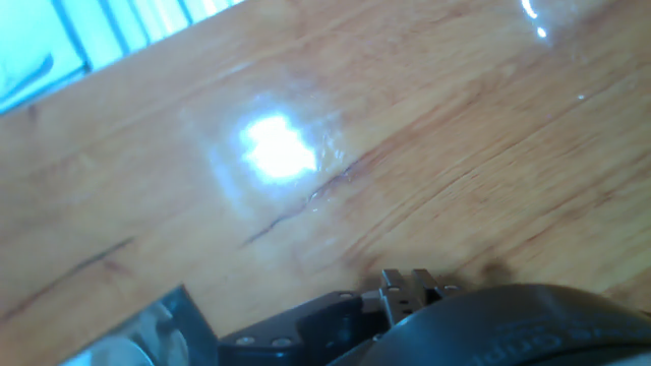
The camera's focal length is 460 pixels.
Q1. Camera-to-pixel (585, 144) range?
A1. around 49.1 centimetres

Q2. how far apart pixel (405, 123) and pixel (501, 33)
A2. around 14.3 centimetres

Q3. What's the camera depth reading for pixel (295, 135)?
A3. around 47.7 centimetres

Q4. So how far is pixel (317, 133) from pixel (585, 144)?
A4. around 28.5 centimetres

Q5. how far away is pixel (543, 28) from the camera in this shot
A5. around 49.5 centimetres

